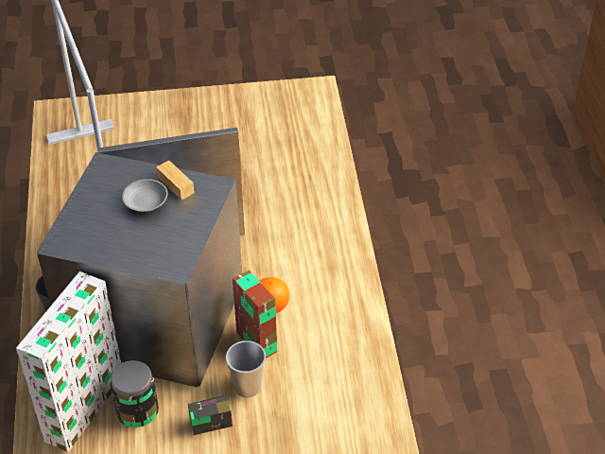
The bowl at column 145, row 195 lies at roughly 2.2 m from the camera.
Of point column 271, row 278 and point column 8, row 332, the one with the larger depth is point column 8, row 332.
The estimated distance from the bowl at column 145, row 195 to the box at column 71, row 360 is 0.3 m.
The block at column 175, row 180 has a depth from the camera of 2.2 m.
